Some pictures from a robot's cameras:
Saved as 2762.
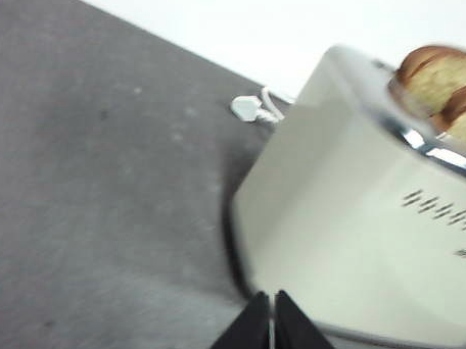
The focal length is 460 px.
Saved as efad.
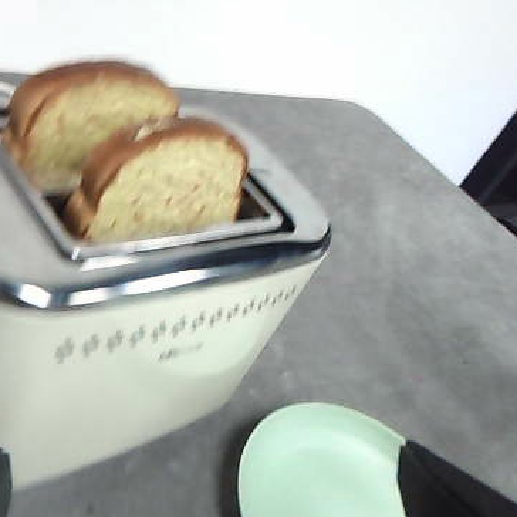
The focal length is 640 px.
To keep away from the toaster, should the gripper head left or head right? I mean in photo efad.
right

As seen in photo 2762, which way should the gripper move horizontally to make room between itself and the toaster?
left

